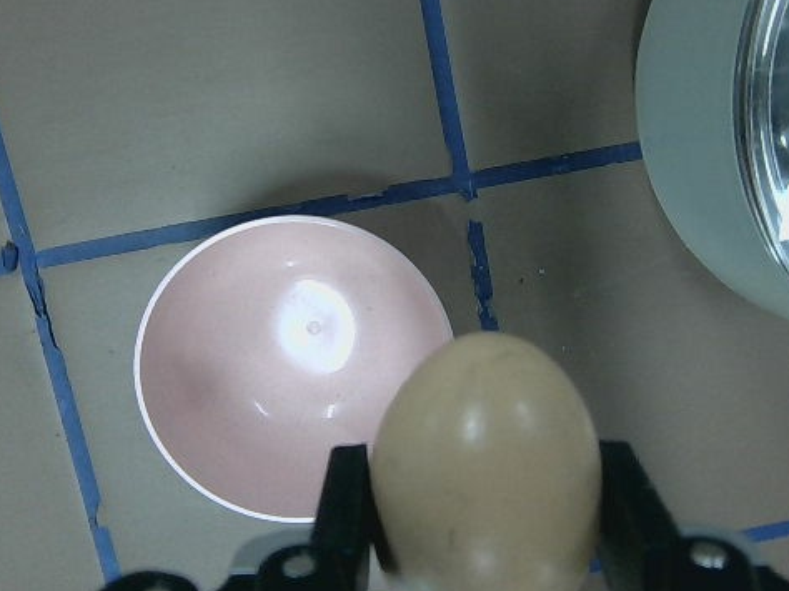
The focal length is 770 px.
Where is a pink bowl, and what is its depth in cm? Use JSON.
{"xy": [287, 330], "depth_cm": 41.2}
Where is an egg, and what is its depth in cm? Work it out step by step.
Pixel: (486, 475)
Edges: (372, 472), (600, 472)
Apparent span = 600 - 372 = 228 px
Physical span ≈ 4.4 cm
Distance = focal length * physical span / apparent span = 770 * 4.4 / 228 = 14.9 cm
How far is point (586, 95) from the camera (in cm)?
40.5
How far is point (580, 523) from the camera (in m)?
0.143
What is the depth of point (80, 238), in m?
0.409
